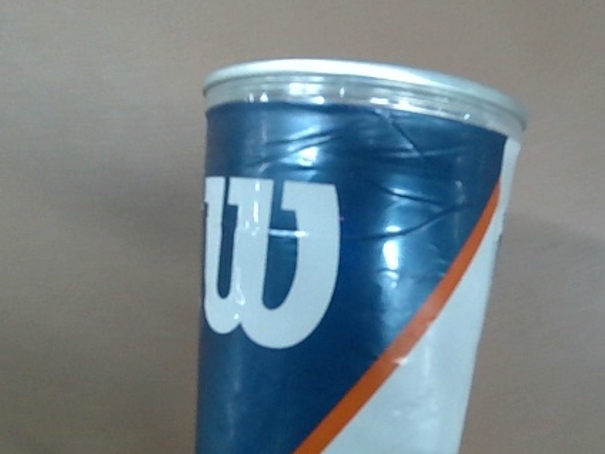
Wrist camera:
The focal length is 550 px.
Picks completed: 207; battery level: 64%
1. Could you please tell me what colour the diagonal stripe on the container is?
The diagonal stripe is orange.
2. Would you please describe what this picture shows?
The picture shows the upper part of a cylindrical container with a silvery rim and a shiny blue, white and orange wrapper bearing a large white letter W, against a plain brownish background.
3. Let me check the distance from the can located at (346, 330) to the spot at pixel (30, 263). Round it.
The distance is about 23 centimeters.
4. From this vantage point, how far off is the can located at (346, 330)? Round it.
Maybe 9 centimeters.
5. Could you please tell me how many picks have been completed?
So far, 207 picks have been completed.
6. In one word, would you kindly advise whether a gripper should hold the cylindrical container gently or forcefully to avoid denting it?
Gently
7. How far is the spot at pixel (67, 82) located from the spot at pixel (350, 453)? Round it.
It comes to 24 centimeters.
